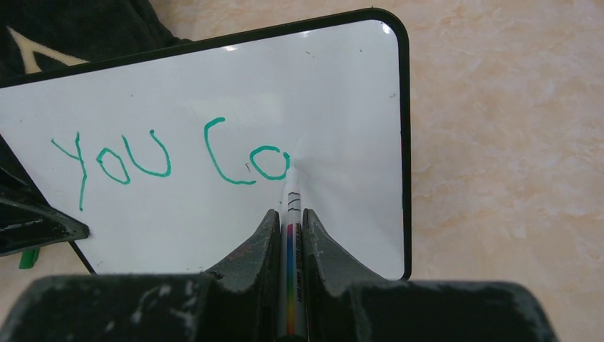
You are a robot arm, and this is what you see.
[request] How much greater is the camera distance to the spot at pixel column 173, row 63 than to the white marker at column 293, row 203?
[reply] 3.7 cm
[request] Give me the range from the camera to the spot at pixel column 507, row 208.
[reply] 30.0 cm
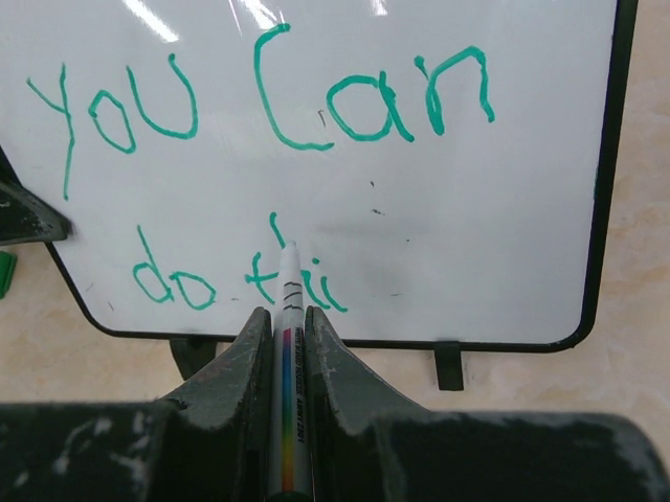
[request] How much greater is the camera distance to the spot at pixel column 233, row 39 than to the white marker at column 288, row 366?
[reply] 8.0 cm
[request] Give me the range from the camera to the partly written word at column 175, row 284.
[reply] 26.1 cm
